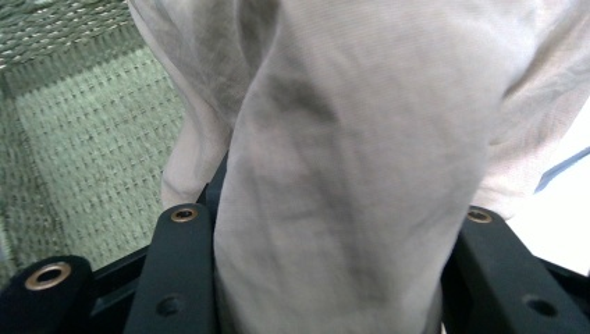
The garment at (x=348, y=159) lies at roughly 5.9 cm from the camera.
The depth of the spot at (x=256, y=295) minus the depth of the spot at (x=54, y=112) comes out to -26.6 cm.
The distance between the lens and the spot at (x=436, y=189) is 6.1 cm.
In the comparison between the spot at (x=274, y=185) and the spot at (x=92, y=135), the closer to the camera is the spot at (x=274, y=185).
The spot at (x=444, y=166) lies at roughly 6.0 cm from the camera.
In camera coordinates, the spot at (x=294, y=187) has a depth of 6.3 cm.
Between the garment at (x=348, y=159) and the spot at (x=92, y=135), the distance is 35.4 cm.
